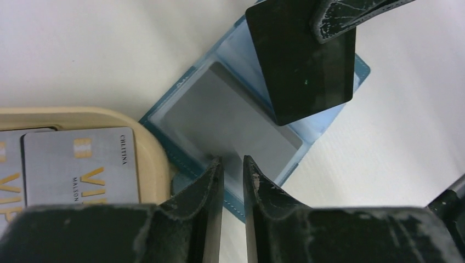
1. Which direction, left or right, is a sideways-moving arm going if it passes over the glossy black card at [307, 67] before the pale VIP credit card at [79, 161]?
left
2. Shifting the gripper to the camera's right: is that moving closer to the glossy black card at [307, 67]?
yes
